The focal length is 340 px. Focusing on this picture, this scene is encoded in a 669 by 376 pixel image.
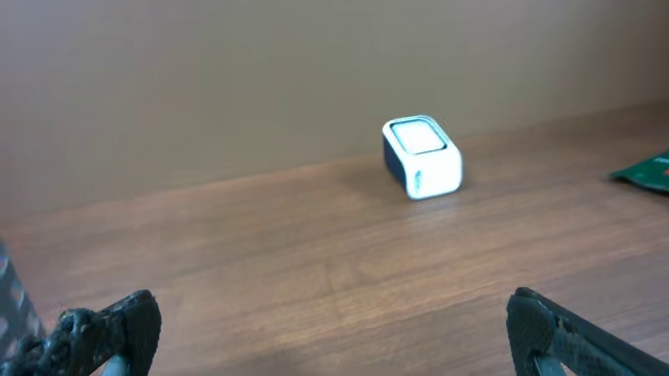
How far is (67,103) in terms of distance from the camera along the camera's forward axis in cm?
50.3

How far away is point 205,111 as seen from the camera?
21.92 inches

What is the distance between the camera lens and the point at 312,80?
0.578 metres

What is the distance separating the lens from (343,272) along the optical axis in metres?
0.383

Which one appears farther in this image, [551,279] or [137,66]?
[137,66]

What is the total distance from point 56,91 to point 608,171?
0.850m

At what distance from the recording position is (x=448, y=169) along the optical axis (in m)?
0.493

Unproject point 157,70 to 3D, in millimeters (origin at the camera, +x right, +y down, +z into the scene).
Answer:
(-272, -180, 512)

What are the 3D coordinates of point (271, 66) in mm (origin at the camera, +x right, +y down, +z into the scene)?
(-105, -199, 551)

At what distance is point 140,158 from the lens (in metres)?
0.564

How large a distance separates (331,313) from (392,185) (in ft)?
0.881

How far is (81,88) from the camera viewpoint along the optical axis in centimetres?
49.8

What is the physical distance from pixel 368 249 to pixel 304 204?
0.146 m

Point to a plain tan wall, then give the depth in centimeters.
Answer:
(210, 73), 53.3 centimeters

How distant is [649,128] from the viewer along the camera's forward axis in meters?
0.659

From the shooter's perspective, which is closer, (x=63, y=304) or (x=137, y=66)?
(x=63, y=304)

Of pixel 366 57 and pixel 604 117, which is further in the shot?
pixel 604 117

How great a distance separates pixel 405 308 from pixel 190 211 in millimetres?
366
